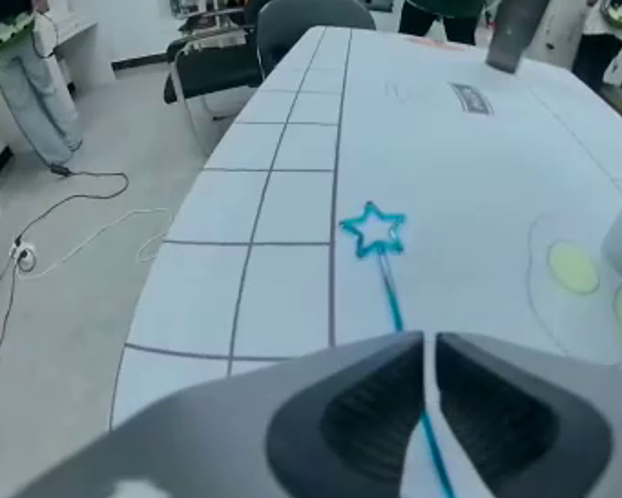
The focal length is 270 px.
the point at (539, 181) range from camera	0.182 metres.
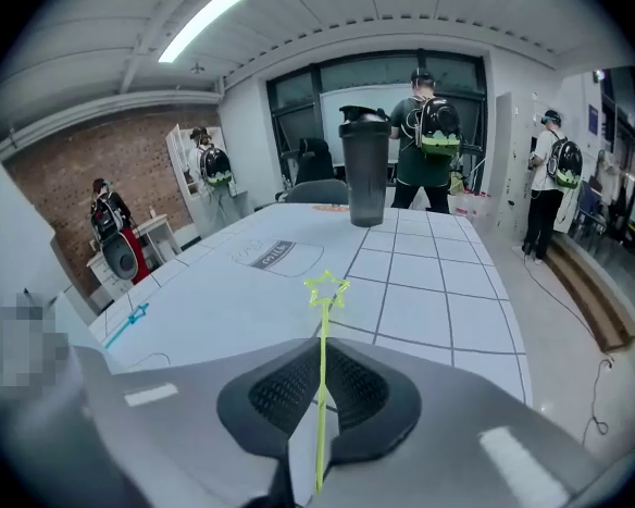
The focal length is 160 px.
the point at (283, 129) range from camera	2.628 metres.
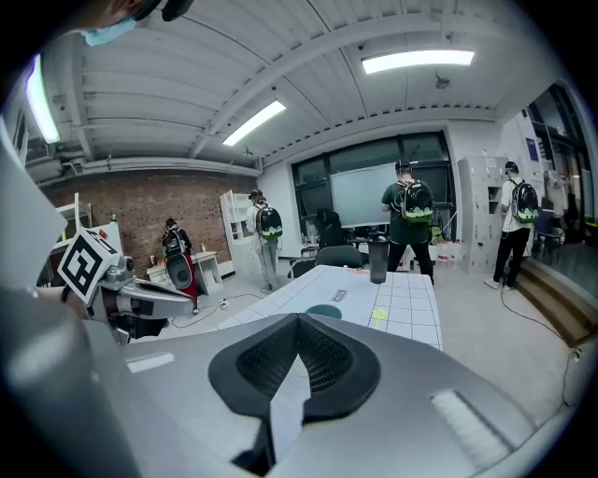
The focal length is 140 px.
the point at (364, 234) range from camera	3.035 metres.
